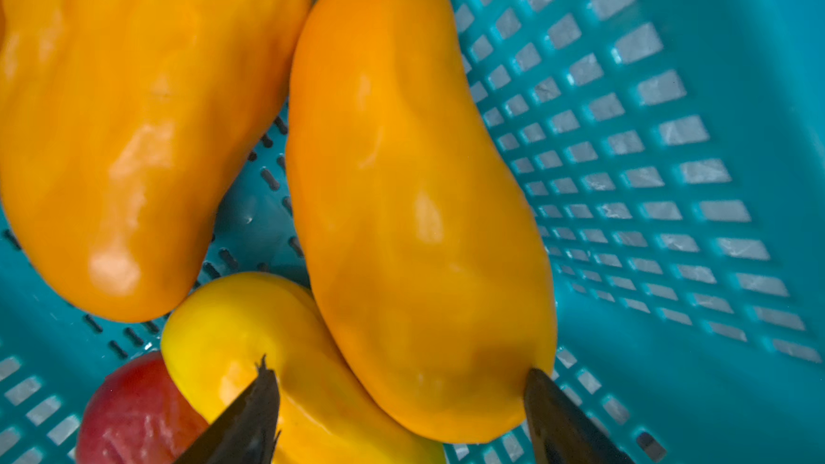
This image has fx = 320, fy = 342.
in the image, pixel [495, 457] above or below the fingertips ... below
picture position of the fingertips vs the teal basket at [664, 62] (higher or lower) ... lower
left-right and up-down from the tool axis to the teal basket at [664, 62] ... right: 2 inches / up: 3 inches
